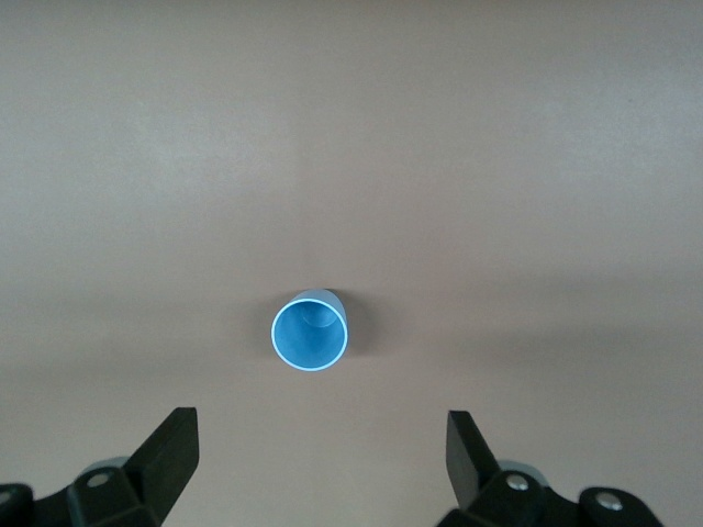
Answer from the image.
From the fingertips, the distance to the cup at <312, 333> comes to 36.5 centimetres.
